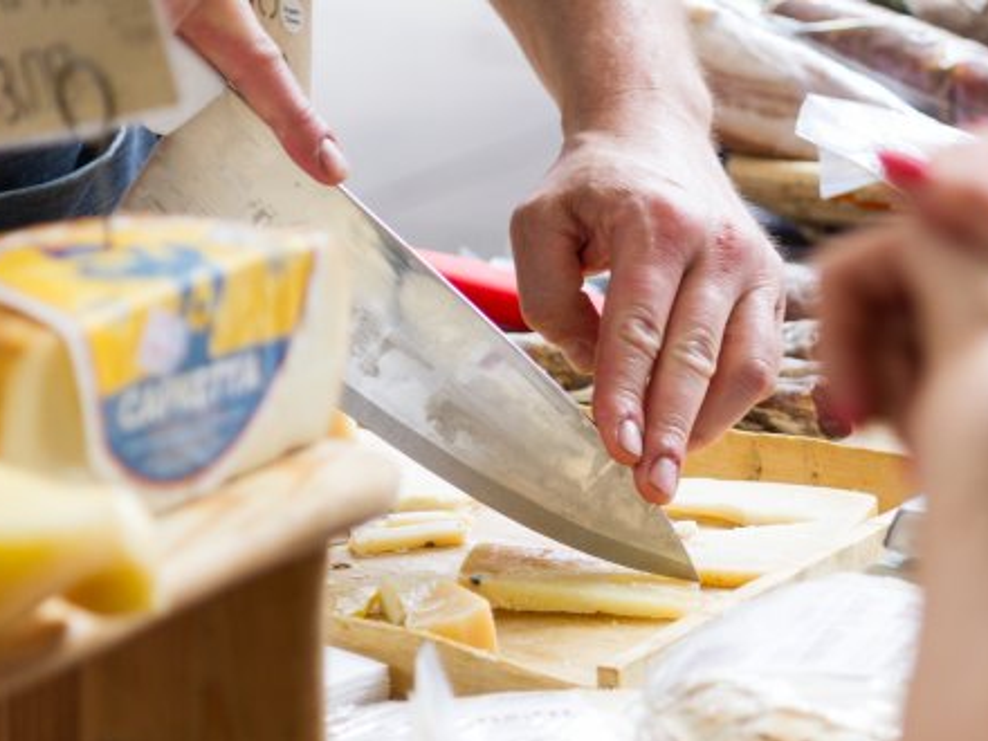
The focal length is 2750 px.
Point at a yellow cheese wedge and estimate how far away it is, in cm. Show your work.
Position in the image: (571, 584)
Endpoints: (463, 569), (697, 602)
Apparent size = √((697 − 463)² + (602 − 569)²) = 236 px
True size ≈ 11.2 cm
Distance = focal length × true size / apparent size = 2750 × 11.2 / 236 = 130.5 cm
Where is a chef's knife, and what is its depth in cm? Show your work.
Position in the image: (425, 351)
Endpoints: (183, 126), (694, 575)
Apparent size = √((694 − 183)² + (575 − 126)²) = 680 px
True size ≈ 32.4 cm
Distance = focal length × true size / apparent size = 2750 × 32.4 / 680 = 131.0 cm
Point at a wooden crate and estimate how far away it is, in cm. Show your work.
Position in the image: (643, 638)
Endpoints: (396, 692), (903, 468)
Apparent size = √((903 − 396)² + (692 − 468)²) = 554 px
True size ≈ 25.7 cm
Distance = focal length × true size / apparent size = 2750 × 25.7 / 554 = 127.6 cm
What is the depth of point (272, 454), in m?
0.843
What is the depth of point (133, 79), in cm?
82.4
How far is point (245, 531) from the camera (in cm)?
80.5
